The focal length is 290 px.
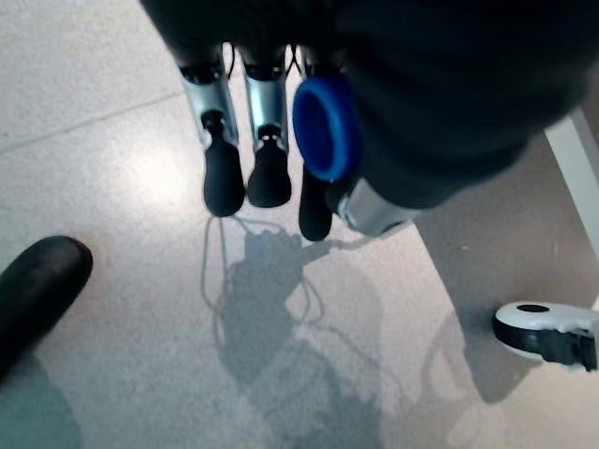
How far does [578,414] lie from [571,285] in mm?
251

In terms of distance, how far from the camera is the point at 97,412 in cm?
32.6

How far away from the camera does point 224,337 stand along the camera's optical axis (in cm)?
37.8

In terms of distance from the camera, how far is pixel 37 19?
0.328 meters

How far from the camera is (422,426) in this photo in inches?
18.06

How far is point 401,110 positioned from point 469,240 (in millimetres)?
515

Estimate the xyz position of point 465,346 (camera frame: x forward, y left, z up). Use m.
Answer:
(0.489, -0.266, -0.176)

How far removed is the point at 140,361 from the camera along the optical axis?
1.130ft

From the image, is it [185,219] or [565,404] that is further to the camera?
[565,404]

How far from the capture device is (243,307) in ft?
1.274

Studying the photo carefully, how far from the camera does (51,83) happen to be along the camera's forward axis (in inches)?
13.03

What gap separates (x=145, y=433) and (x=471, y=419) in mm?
485

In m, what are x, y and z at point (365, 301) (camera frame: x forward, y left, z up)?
(0.443, -0.091, -0.092)

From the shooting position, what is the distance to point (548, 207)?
0.572 meters

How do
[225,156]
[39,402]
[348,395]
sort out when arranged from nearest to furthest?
[225,156]
[39,402]
[348,395]

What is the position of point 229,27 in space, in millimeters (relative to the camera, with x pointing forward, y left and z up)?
(72, 18, 52)

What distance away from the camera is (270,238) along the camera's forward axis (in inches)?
15.94

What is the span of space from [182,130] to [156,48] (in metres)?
0.108

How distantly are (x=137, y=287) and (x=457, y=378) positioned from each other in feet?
1.625

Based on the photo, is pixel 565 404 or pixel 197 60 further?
pixel 565 404

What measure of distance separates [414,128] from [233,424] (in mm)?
419

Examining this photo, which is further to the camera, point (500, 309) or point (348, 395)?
point (500, 309)

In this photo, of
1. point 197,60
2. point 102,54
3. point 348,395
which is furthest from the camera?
point 348,395
